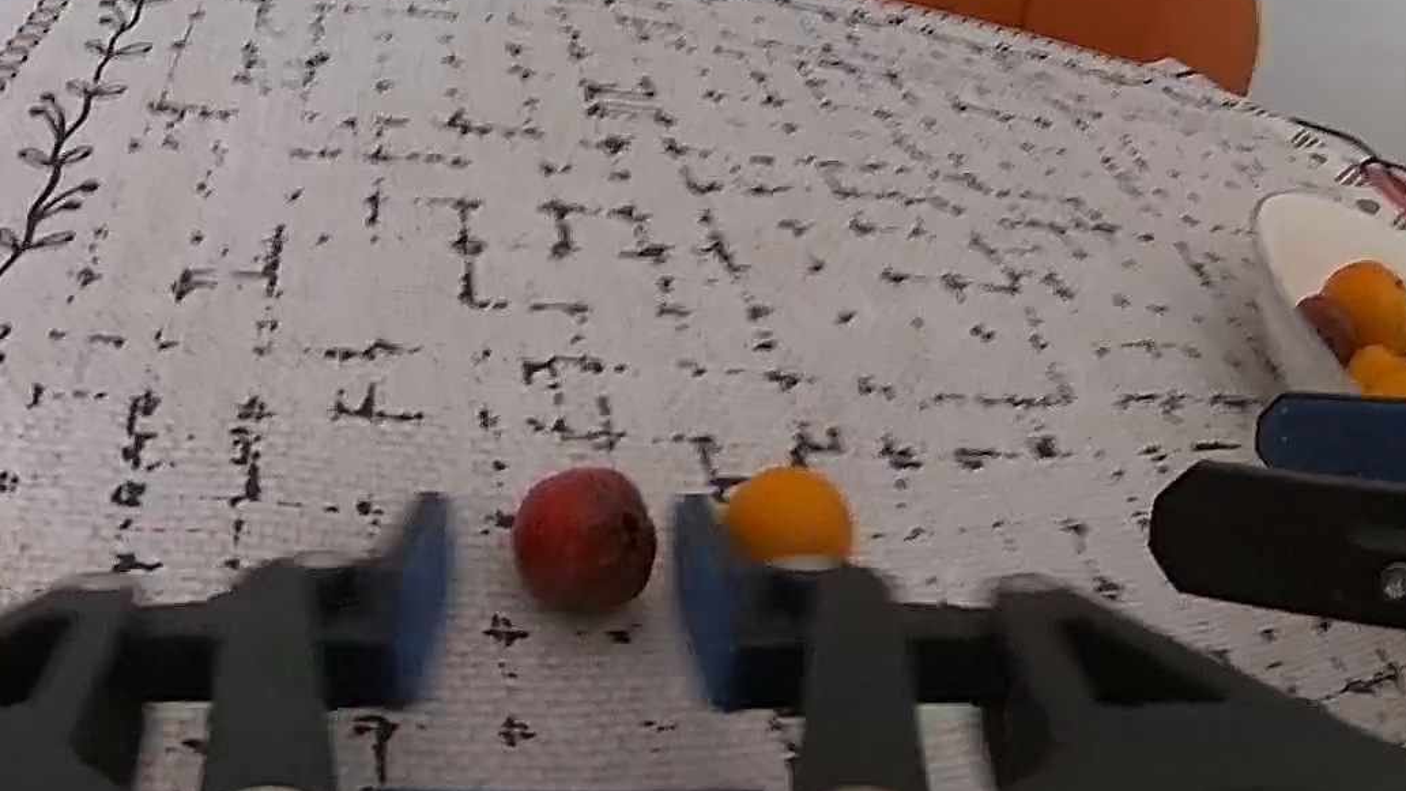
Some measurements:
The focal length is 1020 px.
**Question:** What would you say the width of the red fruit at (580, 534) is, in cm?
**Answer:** 2.2 centimetres

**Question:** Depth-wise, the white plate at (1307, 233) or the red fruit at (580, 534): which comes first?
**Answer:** the red fruit

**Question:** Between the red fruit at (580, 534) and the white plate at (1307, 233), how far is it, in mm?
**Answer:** 308 millimetres

